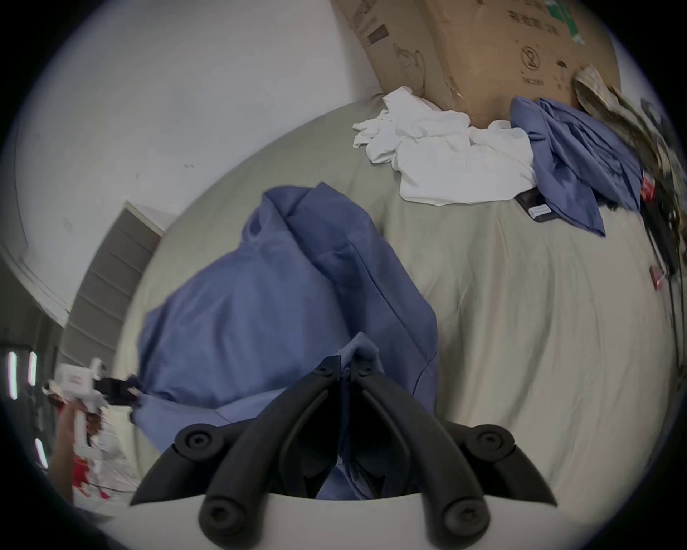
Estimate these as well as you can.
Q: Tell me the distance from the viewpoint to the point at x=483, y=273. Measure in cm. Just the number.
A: 13.5
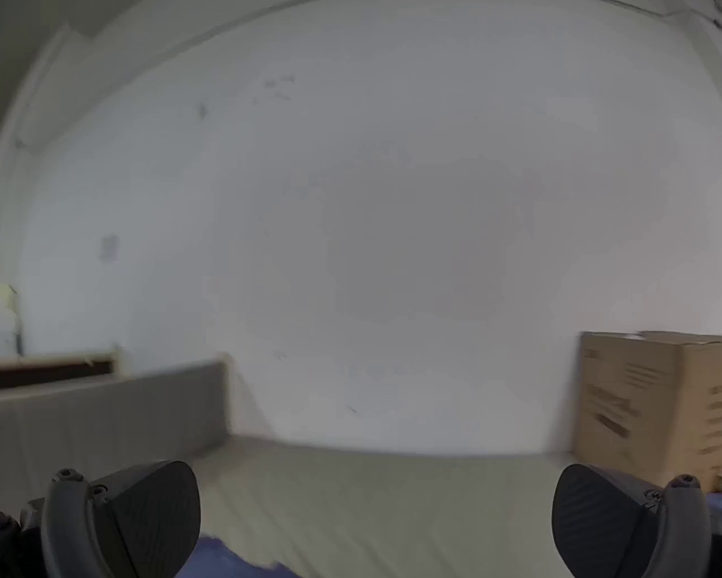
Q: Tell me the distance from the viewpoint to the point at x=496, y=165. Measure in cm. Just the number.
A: 118.2
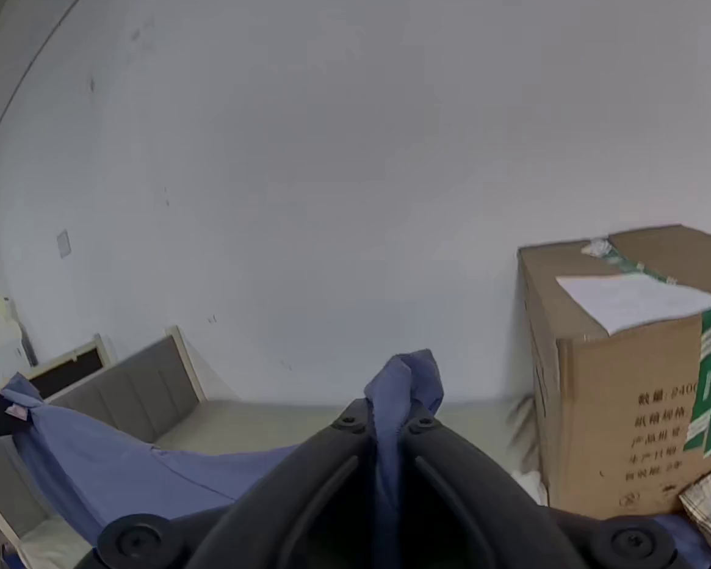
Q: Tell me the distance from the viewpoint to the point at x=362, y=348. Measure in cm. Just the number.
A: 123.2
